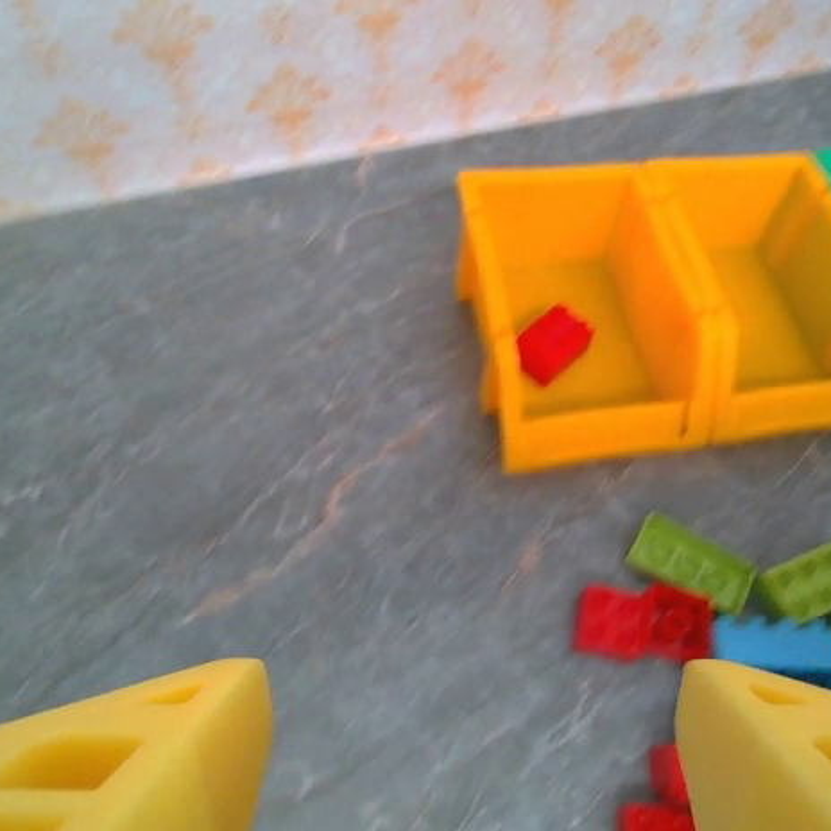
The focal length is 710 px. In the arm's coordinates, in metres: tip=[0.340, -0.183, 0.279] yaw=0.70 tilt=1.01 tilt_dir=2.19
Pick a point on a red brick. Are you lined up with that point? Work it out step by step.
Red brick: at (556, 341)
Spot straight below the gripper: (409, 811)
Error right in the image ~ 0.080 m
Error up in the image ~ 0.257 m
Image right, in the arm's axes = (cos(yaw), sin(yaw)) = (cos(0.70), sin(0.70)) = (0.765, 0.644)
Image up, in the arm's axes = (-sin(yaw), cos(yaw)) = (-0.644, 0.765)
Move = error right * image right + error up * image up = 0.080 * (0.765, 0.644) + 0.257 * (-0.644, 0.765) = (-0.104, 0.248) m
Goal = tip + move = (0.340, -0.183) + (-0.104, 0.248) = (0.236, 0.065) m
Length of the move = sqrt((-0.104)**2 + 0.248**2) = 0.269 m
Lined up (within 0.02 m)? 0.269 >= 0.02, so no
